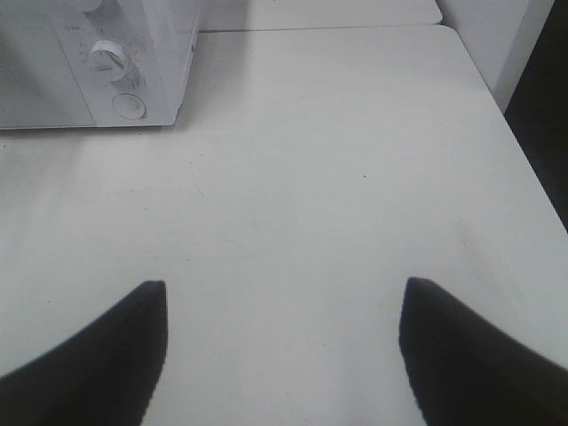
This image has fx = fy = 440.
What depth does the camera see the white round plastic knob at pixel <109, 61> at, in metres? Roughly 0.441 metres from the viewpoint.
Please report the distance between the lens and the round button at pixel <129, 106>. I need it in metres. Close to 0.501 metres.
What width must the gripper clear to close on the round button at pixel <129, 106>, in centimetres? I'd estimate 3.5 centimetres.
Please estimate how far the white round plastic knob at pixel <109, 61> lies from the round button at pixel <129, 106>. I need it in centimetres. Best guess: 6.8 centimetres.
